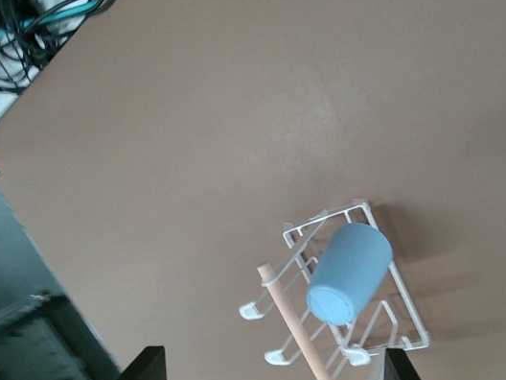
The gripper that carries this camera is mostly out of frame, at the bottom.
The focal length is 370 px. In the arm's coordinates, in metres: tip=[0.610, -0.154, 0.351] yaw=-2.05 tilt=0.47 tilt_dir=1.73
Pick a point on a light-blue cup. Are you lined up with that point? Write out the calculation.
Light-blue cup: at (348, 273)
Spot straight below the gripper: (394, 186)
Error right in the picture ≈ -0.021 m
Error up in the picture ≈ -0.059 m
Picture right, in the arm's axes = (cos(yaw), sin(yaw)) = (cos(-2.05), sin(-2.05)) = (-0.461, -0.887)
Picture up, in the arm's axes = (-sin(yaw), cos(yaw)) = (0.887, -0.461)
Move = error right * picture right + error up * picture up = -0.021 * (-0.461, -0.887) + (-0.059) * (0.887, -0.461) = (-0.043, 0.046) m
New position = tip + move = (0.610, -0.154) + (-0.043, 0.046) = (0.567, -0.108) m
Length of the move = sqrt((-0.043)^2 + 0.046^2) = 0.063 m
Lined up (within 0.02 m)? 0.063 >= 0.02, so no
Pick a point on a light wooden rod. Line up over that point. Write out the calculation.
Light wooden rod: at (310, 355)
Spot straight below the gripper: (394, 186)
Error right in the picture ≈ -0.051 m
Error up in the picture ≈ -0.146 m
Picture right, in the arm's axes = (cos(yaw), sin(yaw)) = (cos(-2.05), sin(-2.05)) = (-0.461, -0.887)
Picture up, in the arm's axes = (-sin(yaw), cos(yaw)) = (0.887, -0.461)
Move = error right * picture right + error up * picture up = -0.051 * (-0.461, -0.887) + (-0.146) * (0.887, -0.461) = (-0.106, 0.113) m
New position = tip + move = (0.610, -0.154) + (-0.106, 0.113) = (0.504, -0.041) m
Length of the move = sqrt((-0.106)^2 + 0.113^2) = 0.155 m
Lined up before the move (within 0.02 m)? 0.155 >= 0.02, so no
